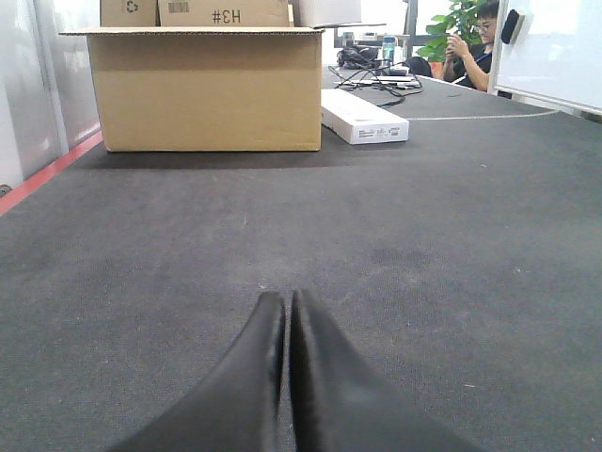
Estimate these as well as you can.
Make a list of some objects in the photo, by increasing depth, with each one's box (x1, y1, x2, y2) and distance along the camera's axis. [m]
brown cardboard box: [64, 27, 322, 151]; 0.917 m
white flat box: [321, 89, 409, 145]; 1.058 m
whiteboard: [492, 0, 602, 114]; 1.428 m
black whiteboard eraser: [500, 9, 521, 44]; 1.640 m

